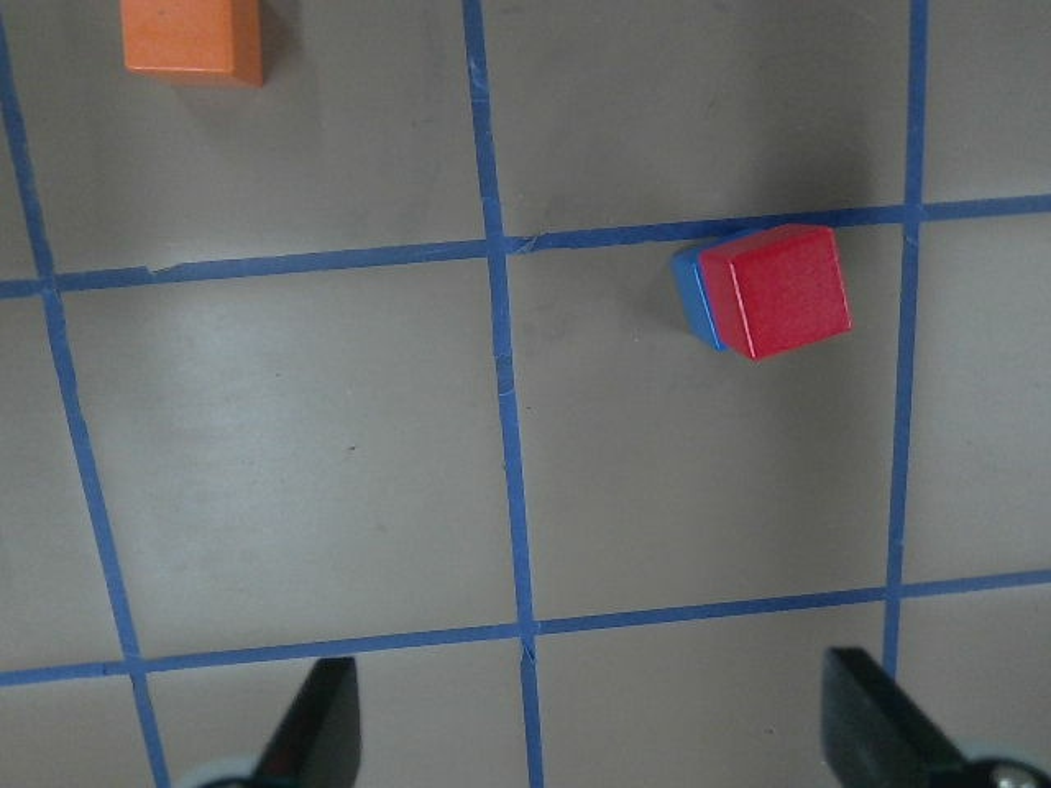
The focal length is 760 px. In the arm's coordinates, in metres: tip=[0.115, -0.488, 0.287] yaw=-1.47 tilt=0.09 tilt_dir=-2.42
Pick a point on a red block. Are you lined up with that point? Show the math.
Red block: pixel (775, 279)
Where the gripper would land: (524, 402)
Offset right in the image ≈ 0.109 m
Offset up in the image ≈ 0.072 m
Image right, in the arm's axes = (cos(yaw), sin(yaw)) = (cos(-1.47), sin(-1.47)) = (0.101, -0.995)
Image up, in the arm's axes = (-sin(yaw), cos(yaw)) = (0.995, 0.101)
Move = offset right × image right + offset up × image up = 0.109 × (0.101, -0.995) + 0.072 × (0.995, 0.101) = (0.083, -0.101) m
Goal = tip + move = (0.115, -0.488) + (0.083, -0.101) = (0.198, -0.589) m
Length of the move = √(0.083² + (-0.101)²) = 0.131 m
Lined up (within 0.02 m)? 0.131 ≥ 0.02, so no
